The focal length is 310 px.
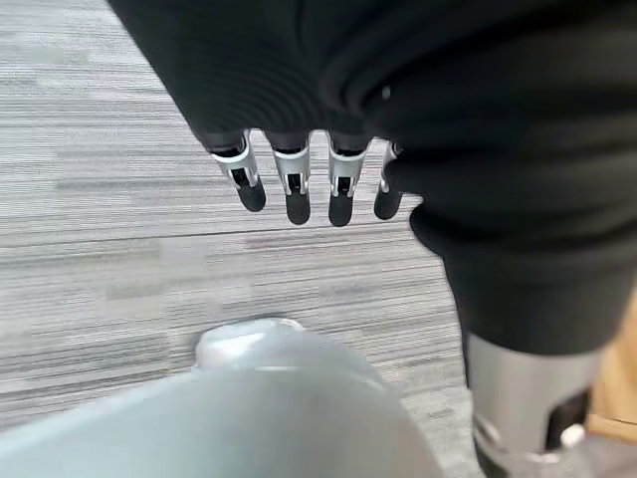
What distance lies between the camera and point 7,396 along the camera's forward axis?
45.9cm

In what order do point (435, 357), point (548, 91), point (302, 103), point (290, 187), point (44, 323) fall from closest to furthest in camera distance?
point (548, 91) < point (302, 103) < point (290, 187) < point (44, 323) < point (435, 357)

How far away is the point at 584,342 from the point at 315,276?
559 mm

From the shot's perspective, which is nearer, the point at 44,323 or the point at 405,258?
the point at 44,323

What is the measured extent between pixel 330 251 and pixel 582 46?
593 millimetres

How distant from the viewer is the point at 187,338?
0.533 meters

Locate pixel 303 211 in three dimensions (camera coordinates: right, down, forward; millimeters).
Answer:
(-13, -28, 190)

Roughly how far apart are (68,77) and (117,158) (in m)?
0.186

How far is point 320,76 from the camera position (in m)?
0.058

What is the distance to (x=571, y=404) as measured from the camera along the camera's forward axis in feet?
0.198

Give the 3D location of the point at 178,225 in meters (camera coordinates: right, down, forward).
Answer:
(-0.266, -0.058, 0.564)

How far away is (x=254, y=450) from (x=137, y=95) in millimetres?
665

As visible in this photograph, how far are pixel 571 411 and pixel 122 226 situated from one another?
0.630 m

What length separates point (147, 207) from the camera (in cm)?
55.6

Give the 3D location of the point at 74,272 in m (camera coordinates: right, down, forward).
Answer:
(-0.412, 0.024, 0.510)

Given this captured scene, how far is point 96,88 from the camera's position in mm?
574

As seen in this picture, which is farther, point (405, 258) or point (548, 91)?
point (405, 258)

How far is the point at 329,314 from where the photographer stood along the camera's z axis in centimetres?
60.3

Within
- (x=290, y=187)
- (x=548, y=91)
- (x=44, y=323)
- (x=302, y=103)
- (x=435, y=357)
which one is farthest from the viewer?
(x=435, y=357)

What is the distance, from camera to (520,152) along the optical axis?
4.5 centimetres

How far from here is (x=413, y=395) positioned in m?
0.623

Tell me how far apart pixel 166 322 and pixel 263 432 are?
0.377 m

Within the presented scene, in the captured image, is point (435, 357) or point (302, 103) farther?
point (435, 357)
